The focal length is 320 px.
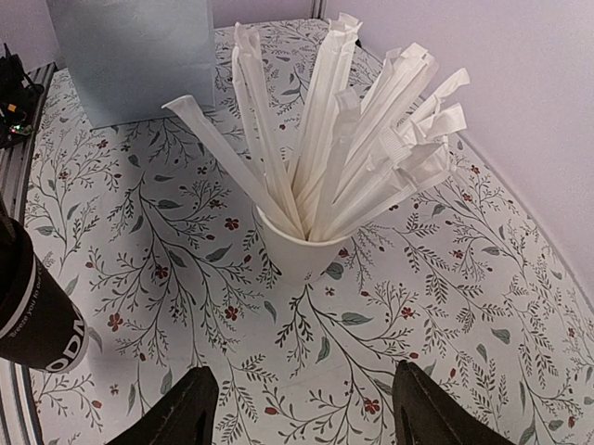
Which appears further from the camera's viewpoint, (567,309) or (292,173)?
(567,309)

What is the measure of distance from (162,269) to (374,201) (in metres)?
0.247

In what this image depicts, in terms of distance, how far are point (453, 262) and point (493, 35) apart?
38.1 centimetres

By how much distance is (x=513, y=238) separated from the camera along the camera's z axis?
38.9cm

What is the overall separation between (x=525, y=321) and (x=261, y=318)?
1.074 feet

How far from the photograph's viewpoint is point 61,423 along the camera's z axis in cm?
20.2

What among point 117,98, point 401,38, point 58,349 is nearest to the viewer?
point 58,349

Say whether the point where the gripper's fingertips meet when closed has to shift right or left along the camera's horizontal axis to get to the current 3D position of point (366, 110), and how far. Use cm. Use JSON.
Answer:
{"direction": "right", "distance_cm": 4.6}

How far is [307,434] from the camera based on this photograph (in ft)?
0.780

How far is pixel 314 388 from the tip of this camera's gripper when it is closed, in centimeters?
19.9

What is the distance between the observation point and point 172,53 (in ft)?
1.186

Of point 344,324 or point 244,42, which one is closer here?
point 244,42

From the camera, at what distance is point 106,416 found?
21.8 centimetres

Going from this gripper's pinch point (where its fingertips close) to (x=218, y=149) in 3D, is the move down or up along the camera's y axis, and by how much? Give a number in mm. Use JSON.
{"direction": "up", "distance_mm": 94}

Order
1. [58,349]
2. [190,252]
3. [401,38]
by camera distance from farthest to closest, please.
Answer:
[401,38]
[190,252]
[58,349]

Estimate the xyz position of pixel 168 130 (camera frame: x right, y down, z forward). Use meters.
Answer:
(-0.194, -0.135, 0.433)

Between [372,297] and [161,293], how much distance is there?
21.9 centimetres

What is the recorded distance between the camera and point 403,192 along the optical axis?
0.134 meters

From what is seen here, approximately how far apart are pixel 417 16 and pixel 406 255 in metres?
0.491

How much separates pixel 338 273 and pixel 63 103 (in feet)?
1.901

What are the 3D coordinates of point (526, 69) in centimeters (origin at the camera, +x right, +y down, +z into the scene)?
(35.4, -23.5, 36.3)

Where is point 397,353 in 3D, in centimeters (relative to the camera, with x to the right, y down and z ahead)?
(10.0, 13.4, 28.8)

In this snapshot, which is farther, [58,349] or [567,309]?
[567,309]

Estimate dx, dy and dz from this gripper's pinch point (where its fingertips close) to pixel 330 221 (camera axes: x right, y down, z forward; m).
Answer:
(0.020, -0.052, 0.118)

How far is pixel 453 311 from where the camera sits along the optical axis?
319 mm

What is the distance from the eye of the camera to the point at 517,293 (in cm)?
33.8

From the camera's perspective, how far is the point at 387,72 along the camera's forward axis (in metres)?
0.193
